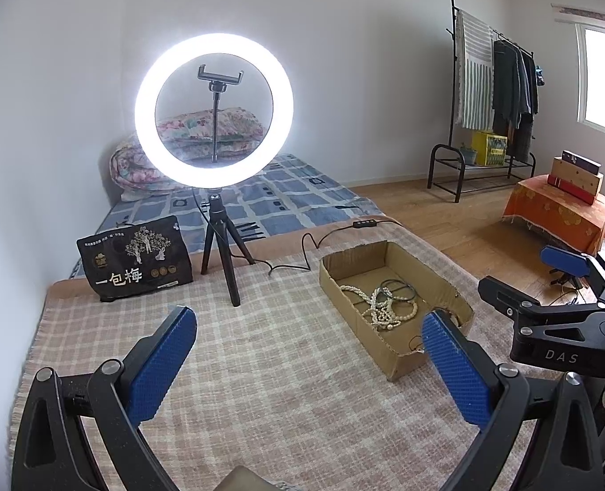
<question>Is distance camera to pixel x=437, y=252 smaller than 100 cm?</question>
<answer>yes</answer>
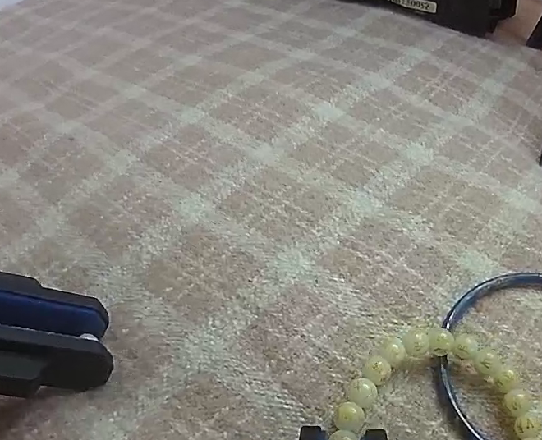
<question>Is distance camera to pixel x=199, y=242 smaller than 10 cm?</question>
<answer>no</answer>
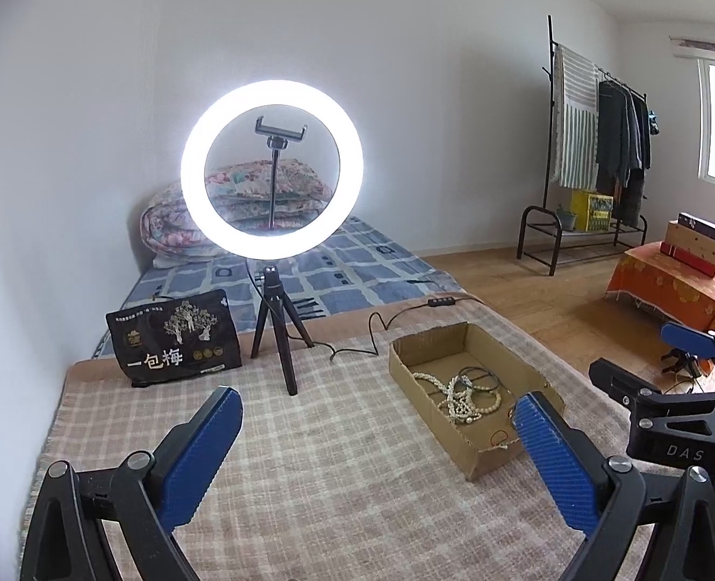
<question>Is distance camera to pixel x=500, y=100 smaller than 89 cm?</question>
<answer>no</answer>
